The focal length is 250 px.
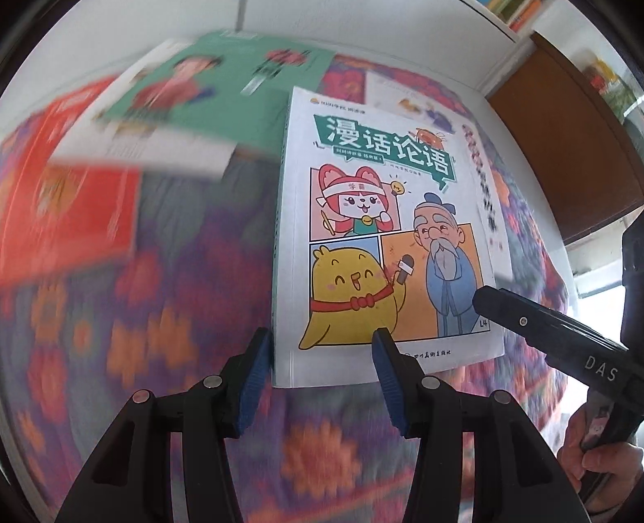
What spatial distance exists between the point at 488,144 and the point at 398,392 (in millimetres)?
349

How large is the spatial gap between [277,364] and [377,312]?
5.9 centimetres

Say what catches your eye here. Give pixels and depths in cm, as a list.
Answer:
- flowered blanket [168, 291]: 11.7 cm
- green book [226, 90]: 16.4 cm

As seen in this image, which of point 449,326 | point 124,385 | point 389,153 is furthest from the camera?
point 389,153

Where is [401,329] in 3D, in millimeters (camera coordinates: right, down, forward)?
(44, 37, 132)

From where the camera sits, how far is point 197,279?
4.84 inches

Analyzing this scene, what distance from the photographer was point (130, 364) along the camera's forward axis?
3.85 inches

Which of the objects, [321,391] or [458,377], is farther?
[458,377]

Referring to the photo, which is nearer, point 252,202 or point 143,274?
point 143,274

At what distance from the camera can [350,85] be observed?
21.5cm

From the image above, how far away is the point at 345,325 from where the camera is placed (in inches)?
4.94

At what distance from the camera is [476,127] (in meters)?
0.269

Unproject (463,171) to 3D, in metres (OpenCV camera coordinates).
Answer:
(0.134, -0.087, 0.201)

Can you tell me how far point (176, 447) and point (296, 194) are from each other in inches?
6.26

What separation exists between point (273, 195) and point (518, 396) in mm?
267

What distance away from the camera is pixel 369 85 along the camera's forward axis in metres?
0.222

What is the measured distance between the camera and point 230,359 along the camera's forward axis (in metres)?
0.087

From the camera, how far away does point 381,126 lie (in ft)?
0.605
